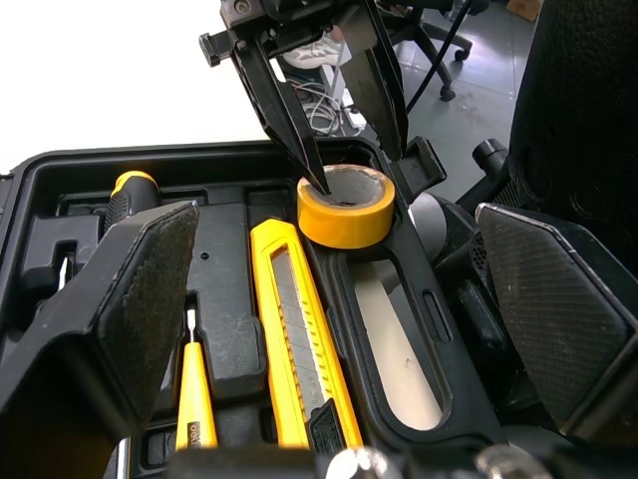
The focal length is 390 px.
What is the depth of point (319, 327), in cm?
18.0
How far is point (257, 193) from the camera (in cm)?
24.5
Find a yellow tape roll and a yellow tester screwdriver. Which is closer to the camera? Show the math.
Yellow tape roll: at (342, 208), depth ≈ 19.6 cm
Yellow tester screwdriver: at (194, 399), depth ≈ 15.2 cm
Comparison: 15.2 < 19.6
Answer: yellow tester screwdriver
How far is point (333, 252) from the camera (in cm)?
20.2
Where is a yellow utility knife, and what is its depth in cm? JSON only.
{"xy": [297, 329], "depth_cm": 17.9}
